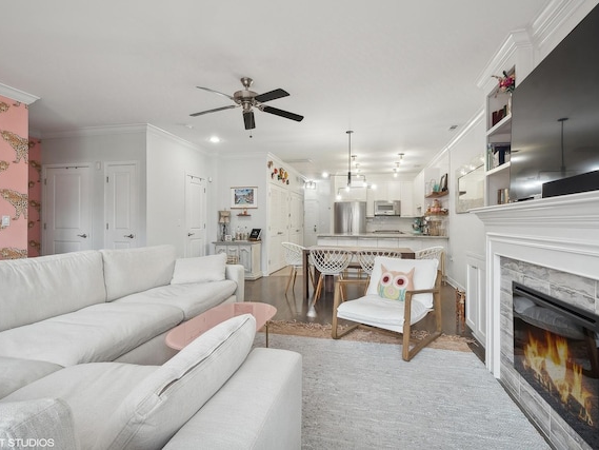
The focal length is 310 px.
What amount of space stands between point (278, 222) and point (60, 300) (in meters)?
5.01

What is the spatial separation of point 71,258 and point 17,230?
1.84 meters

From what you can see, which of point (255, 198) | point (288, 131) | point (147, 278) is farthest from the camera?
point (255, 198)

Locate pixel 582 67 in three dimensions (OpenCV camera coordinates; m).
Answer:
(1.36, -0.75, 1.45)

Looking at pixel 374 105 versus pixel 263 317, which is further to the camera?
pixel 374 105

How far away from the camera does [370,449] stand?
59.6 inches

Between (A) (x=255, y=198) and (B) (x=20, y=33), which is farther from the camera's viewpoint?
(A) (x=255, y=198)

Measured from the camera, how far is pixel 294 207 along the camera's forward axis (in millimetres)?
8396

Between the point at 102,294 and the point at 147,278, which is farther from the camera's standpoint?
the point at 147,278

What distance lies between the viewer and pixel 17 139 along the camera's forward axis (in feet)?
11.9

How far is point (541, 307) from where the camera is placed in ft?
5.48

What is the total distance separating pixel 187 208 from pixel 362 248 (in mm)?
3242

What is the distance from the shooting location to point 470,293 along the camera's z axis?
9.74 ft

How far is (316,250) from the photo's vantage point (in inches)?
173

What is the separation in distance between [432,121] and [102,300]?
14.6 ft

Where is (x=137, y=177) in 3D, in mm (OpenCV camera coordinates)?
(-2454, -718, 4742)

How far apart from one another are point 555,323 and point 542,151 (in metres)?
0.98

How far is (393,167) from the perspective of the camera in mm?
7604

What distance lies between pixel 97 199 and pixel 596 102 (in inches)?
227

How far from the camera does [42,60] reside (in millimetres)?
2854

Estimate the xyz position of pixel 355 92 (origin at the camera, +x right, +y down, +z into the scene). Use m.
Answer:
(0.62, -1.47, 3.40)

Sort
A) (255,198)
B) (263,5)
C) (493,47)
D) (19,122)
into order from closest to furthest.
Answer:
1. (263,5)
2. (493,47)
3. (19,122)
4. (255,198)

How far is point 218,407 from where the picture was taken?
2.58 ft
